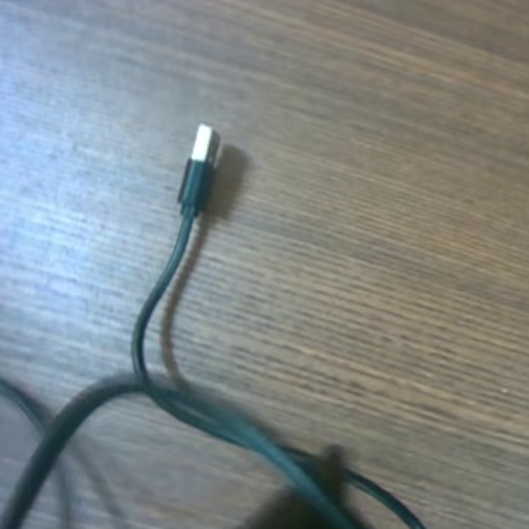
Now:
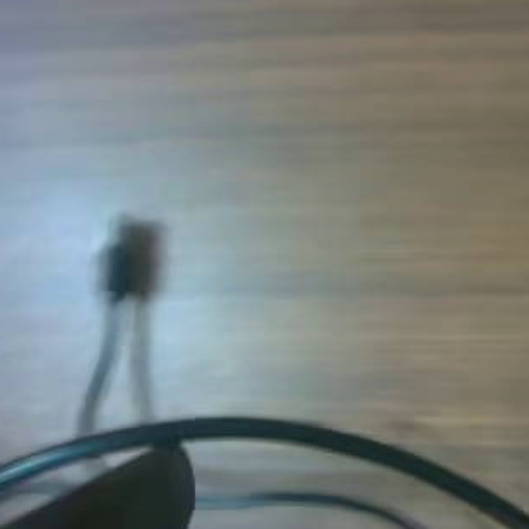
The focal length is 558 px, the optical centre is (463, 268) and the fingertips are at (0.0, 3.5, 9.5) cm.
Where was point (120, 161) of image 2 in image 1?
[226, 82]
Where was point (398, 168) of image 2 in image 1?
[486, 177]
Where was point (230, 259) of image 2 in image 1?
[305, 206]
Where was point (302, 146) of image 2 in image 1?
[403, 127]
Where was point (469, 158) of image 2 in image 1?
out of view
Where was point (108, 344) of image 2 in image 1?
[177, 257]
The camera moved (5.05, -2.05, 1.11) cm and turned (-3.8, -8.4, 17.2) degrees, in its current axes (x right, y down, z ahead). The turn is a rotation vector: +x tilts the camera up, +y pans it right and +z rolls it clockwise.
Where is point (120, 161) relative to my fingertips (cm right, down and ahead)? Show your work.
In image 1: (226, 82)
Lens distortion: small
Without the rotation = (226, 82) rotated by (3.8, 8.4, -17.2) degrees = (266, 117)
Disparity in x = 266 - 120 = 146 px
Pixels from centre = 266 - 463 = -197 px
Depth = (focal length * move right - pixels from centre * move ahead) / disparity = (558 * 5.05 - (-197) * 1.11) / 146 = (2817.9 - (-218.67)) / 146 = 3036.57 / 146 = 20.8 cm
Right of the camera = (x - centre x) * depth / focal length = (120 - 463) * 20.8 / 558 = -12.8 cm
Down from the camera = (y - centre y) * depth / focal length = (161 - 268) * 20.8 / 558 = -4.0 cm
Offset = (right, down, depth) - fingertips = (-12.8, -4.0, 20.8) - (0.0, 3.5, 9.5) = (-12.8, -7.5, 11.3) cm
Between the fingers? no
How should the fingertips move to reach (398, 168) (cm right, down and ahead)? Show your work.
In image 1: (486, 177)
Lens distortion: small
Without the rotation = (486, 177) rotated by (3.8, 8.4, -17.2) degrees = (534, 122)
Disparity in x = 534 - 398 = 136 px
Pixels from centre = 534 - 463 = 71 px
Depth = (focal length * move right - pixels from centre * move ahead) / disparity = (558 * 5.05 - 71 * 1.11) / 136 = (2817.9 - 78.81) / 136 = 2739.09 / 136 = 20.1 cm
Right of the camera = (x - centre x) * depth / focal length = (398 - 463) * 20.1 / 558 = -2.3 cm
Down from the camera = (y - centre y) * depth / focal length = (168 - 268) * 20.1 / 558 = -3.6 cm
Offset = (right, down, depth) - fingertips = (-2.3, -3.6, 20.1) - (0.0, 3.5, 9.5) = (-2.3, -7.1, 10.6) cm
Between the fingers? no
